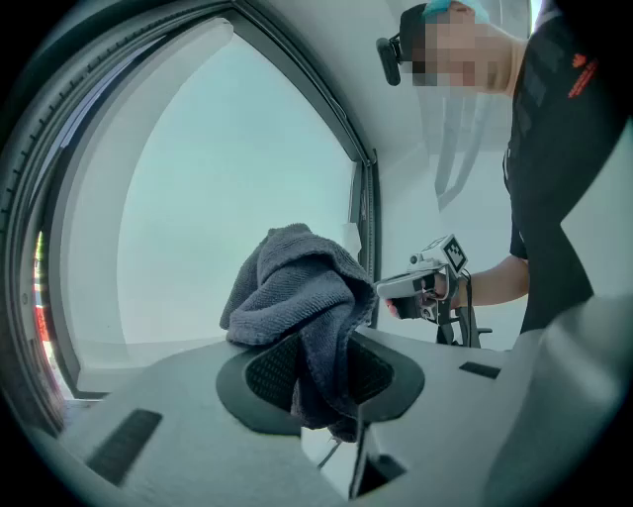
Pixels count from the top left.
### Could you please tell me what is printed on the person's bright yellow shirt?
The shirt is black, with red markings.

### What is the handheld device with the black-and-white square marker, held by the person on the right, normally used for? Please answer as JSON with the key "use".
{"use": "gripping and picking up objects"}

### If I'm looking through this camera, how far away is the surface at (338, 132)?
Somewhere near 518 mm.

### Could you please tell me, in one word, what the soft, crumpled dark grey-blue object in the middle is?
Towel

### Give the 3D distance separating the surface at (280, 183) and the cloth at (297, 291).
About 350 mm apart.

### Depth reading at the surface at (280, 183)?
It's 355 mm away.

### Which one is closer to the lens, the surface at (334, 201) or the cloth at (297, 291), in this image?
The closer one is the cloth at (297, 291).

